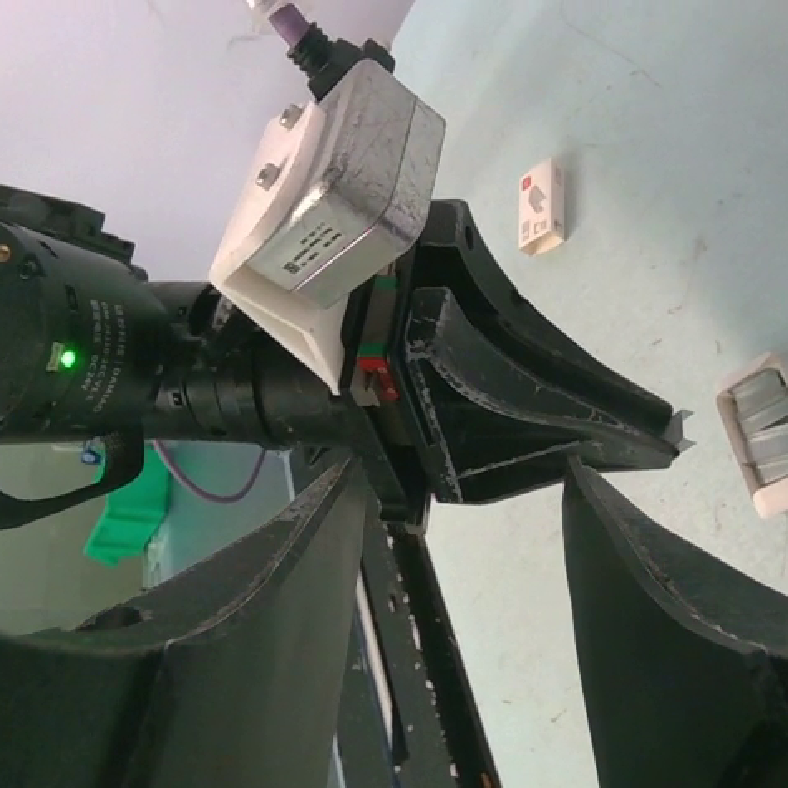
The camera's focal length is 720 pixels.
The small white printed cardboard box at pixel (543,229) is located 31.7 cm from the end effector's fingertips.
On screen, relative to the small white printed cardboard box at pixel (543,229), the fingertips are lower.
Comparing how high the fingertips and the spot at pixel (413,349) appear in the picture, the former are lower.
